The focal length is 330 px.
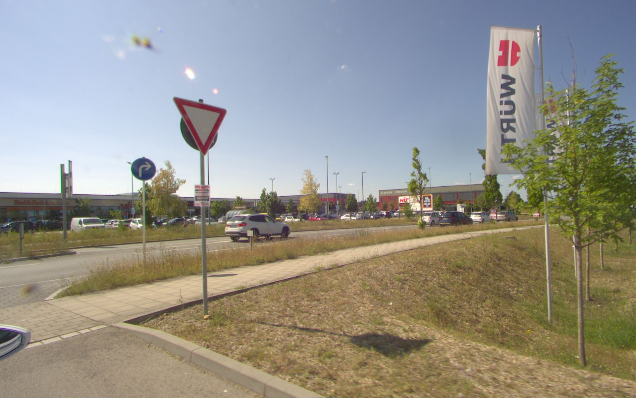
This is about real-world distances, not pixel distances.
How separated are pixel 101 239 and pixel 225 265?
1528 centimetres

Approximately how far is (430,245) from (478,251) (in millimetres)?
1677

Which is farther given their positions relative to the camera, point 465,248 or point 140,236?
point 140,236

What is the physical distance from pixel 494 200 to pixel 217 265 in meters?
28.1

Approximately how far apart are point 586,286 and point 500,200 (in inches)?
717

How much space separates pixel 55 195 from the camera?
193ft

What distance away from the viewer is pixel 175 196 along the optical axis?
2985 centimetres

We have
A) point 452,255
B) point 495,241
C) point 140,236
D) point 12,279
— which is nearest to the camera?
point 12,279

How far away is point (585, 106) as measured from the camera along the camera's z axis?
587 centimetres

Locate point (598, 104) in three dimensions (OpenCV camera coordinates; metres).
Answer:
(4.64, -1.60, 5.39)

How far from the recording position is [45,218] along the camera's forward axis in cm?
5748

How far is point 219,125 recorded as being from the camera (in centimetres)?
488

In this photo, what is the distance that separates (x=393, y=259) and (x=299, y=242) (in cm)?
428

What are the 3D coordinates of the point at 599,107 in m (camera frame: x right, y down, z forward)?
(4.82, -1.60, 5.58)

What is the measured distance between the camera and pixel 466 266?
33.4 ft

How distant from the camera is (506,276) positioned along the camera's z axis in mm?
11158

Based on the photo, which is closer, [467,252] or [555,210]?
[555,210]

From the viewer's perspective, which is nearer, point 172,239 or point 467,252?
point 467,252

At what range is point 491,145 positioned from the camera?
958 cm

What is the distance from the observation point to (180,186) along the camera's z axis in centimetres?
3039

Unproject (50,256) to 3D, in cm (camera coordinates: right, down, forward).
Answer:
(-1048, 195, 1272)

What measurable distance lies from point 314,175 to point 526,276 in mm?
32465

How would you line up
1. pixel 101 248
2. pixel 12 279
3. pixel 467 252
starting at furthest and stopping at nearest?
pixel 101 248 → pixel 467 252 → pixel 12 279
